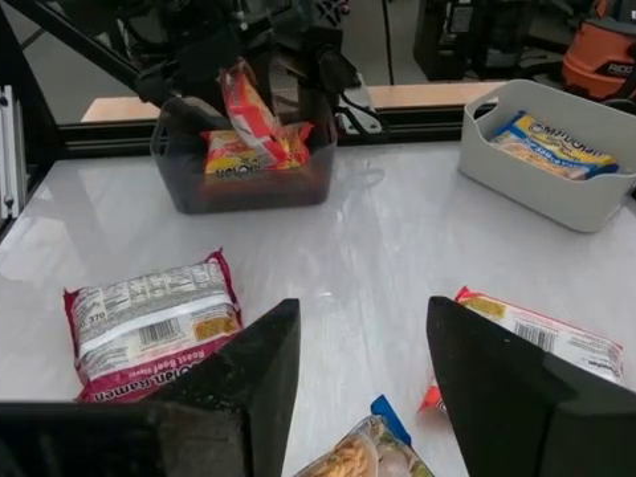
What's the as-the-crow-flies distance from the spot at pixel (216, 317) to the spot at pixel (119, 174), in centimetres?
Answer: 29.1 centimetres
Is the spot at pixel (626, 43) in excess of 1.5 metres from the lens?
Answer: Yep
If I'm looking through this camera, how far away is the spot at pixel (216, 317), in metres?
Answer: 0.345 metres
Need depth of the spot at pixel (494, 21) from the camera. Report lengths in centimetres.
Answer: 249.4 centimetres
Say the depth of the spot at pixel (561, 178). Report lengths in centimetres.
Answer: 43.6 centimetres
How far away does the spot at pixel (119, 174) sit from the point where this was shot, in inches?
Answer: 21.1 inches
